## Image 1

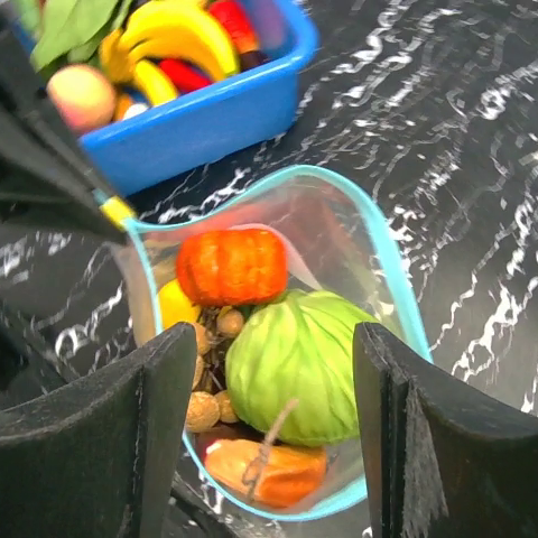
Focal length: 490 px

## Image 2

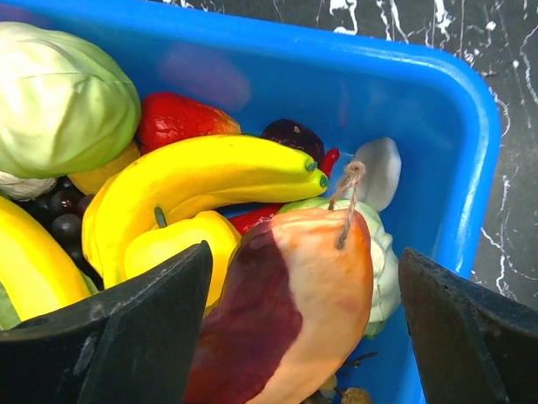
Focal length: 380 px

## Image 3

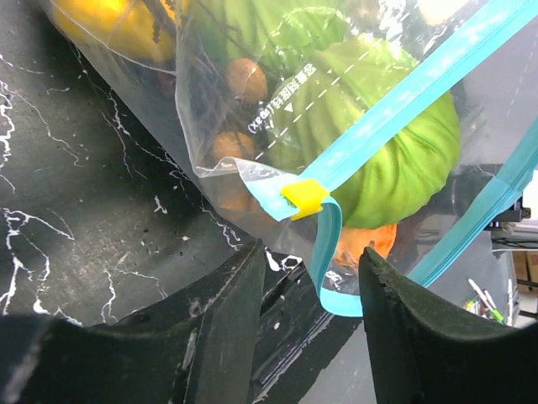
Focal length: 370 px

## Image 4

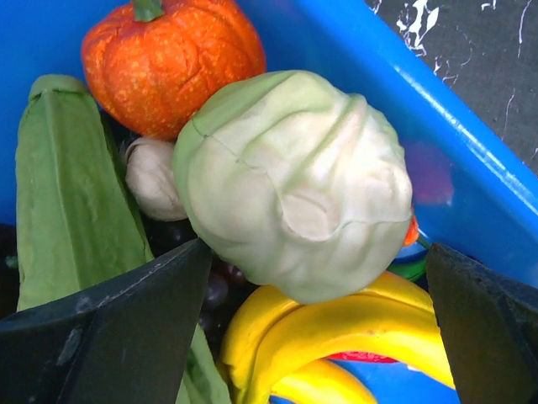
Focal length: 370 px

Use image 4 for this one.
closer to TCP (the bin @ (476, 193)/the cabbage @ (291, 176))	the cabbage
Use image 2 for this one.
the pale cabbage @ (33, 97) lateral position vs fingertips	5.3 inches left
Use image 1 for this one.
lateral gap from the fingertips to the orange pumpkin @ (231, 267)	1.2 inches left
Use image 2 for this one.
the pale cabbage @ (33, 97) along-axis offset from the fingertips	3.1 inches
